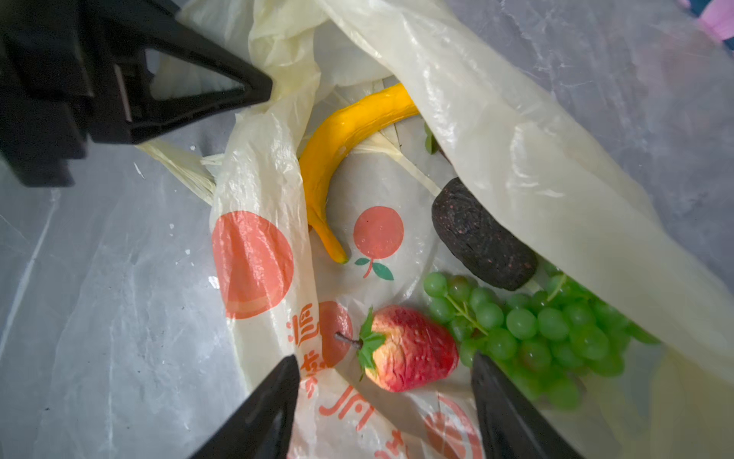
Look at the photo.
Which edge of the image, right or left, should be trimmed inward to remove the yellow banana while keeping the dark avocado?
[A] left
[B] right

A

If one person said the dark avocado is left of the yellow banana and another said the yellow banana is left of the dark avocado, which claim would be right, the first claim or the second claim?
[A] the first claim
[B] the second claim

B

